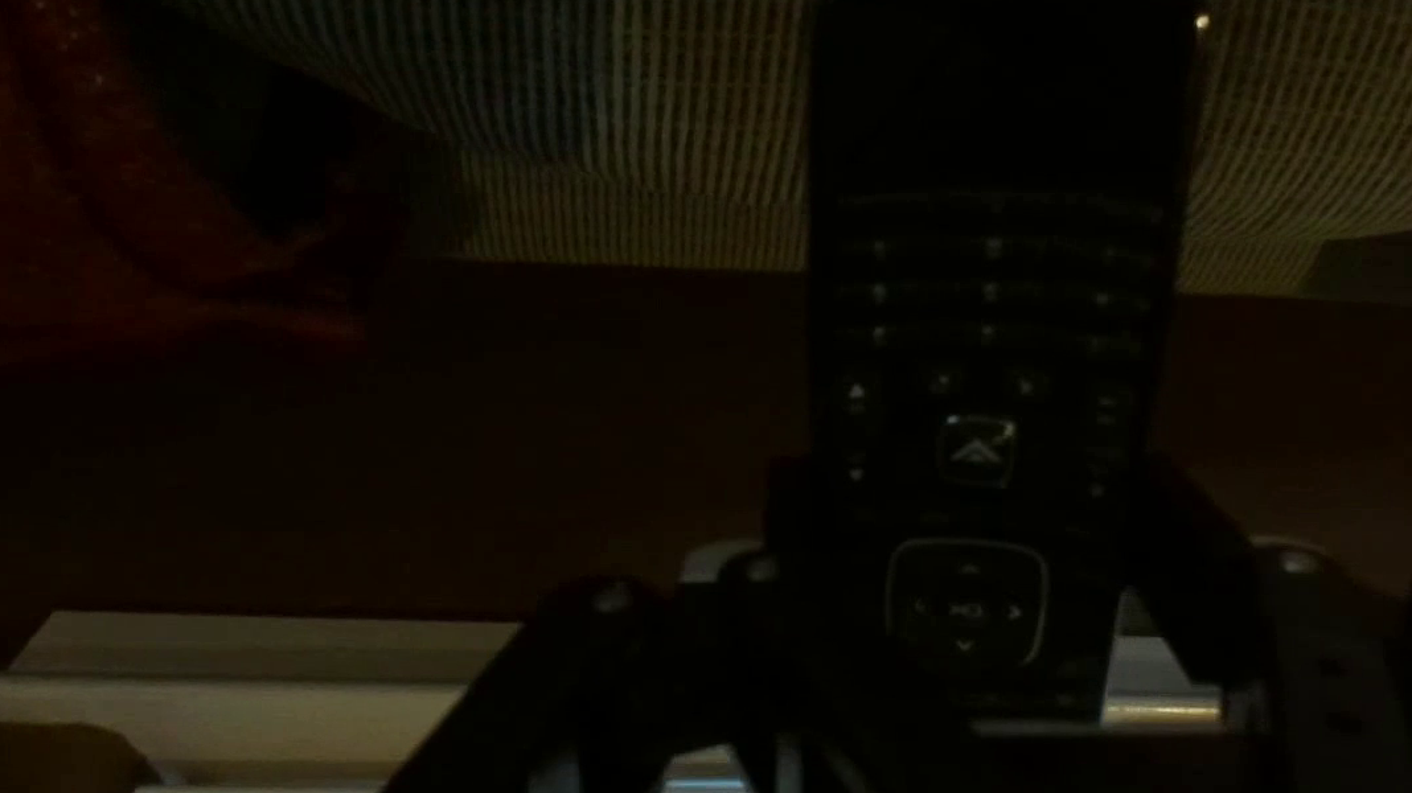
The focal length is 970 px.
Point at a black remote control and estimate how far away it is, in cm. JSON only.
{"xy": [1005, 32], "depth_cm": 12.1}
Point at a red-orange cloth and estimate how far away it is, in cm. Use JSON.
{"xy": [106, 257], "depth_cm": 26.2}
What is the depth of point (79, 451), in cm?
50.1
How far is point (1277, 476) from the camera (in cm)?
55.2
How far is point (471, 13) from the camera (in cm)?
27.0
